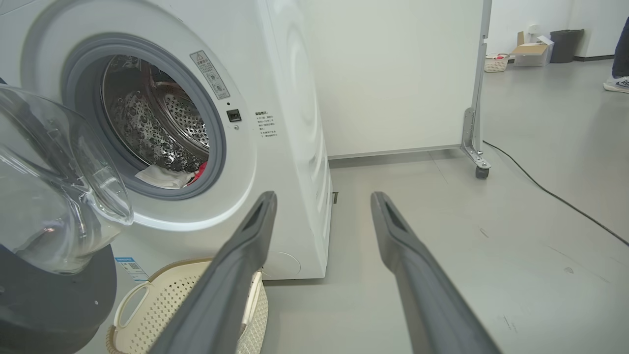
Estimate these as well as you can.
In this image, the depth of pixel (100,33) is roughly 356 mm.
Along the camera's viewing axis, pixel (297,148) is 451 mm out.
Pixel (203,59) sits 374 mm from the camera.
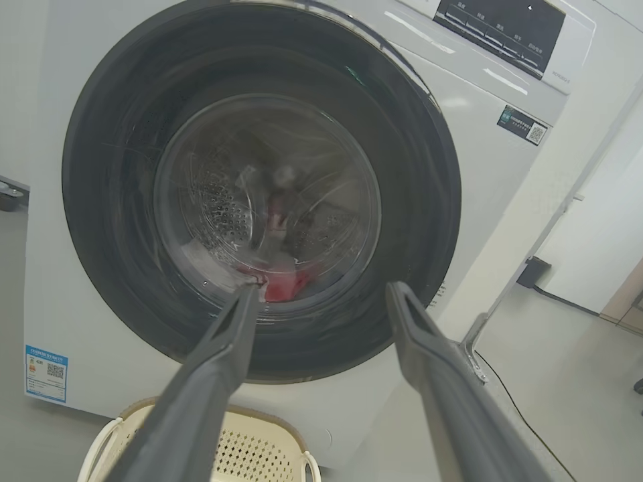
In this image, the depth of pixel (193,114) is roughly 354 mm.
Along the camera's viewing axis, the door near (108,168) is 339 mm out.
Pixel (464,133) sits 349 mm from the camera.
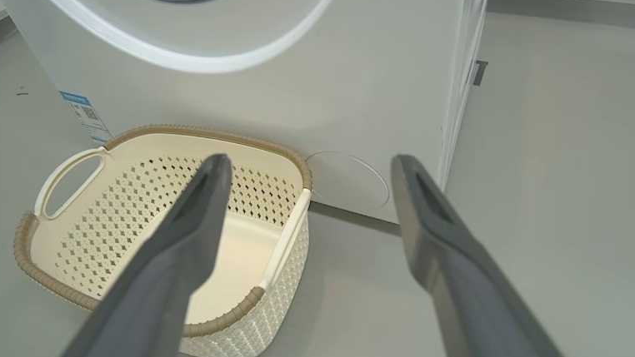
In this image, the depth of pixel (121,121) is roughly 580 mm.
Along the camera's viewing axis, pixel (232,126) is 490 mm out.
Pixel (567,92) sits 701 mm from the camera.
